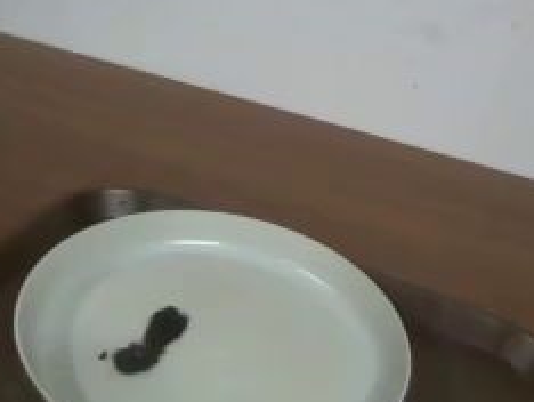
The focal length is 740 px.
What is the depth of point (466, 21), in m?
0.574
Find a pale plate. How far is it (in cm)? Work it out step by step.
Location: (272, 391)
Edges: (19, 349), (407, 349)
Size in the image = 407 - 19 = 388 px
Actual size ≈ 18.8 cm
Distance = focal length * actual size / size in the image = 740 * 18.8 / 388 = 35.9 cm
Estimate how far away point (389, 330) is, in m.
0.382
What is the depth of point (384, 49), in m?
0.604
